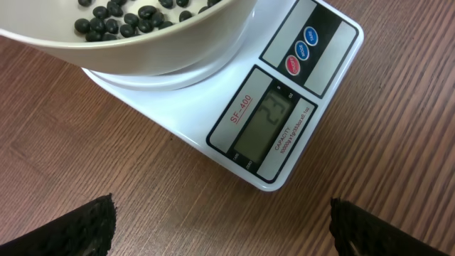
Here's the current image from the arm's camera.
Report the bowl seen at (142, 49)'s offset above or below the gripper's aim line in the gripper frame.
61 millimeters up.
Which way is the scale seen at (266, 124) from the hand, and how far along each of the hand's axes?
28 millimeters right / 2 millimeters up / 78 millimeters forward.
Does aligning the hand with the bowl seen at (142, 49) involve moving right?
No.
How far ahead of your fingertips is the bowl seen at (142, 49), counting only the way the gripper faces?
Approx. 22 millimeters.
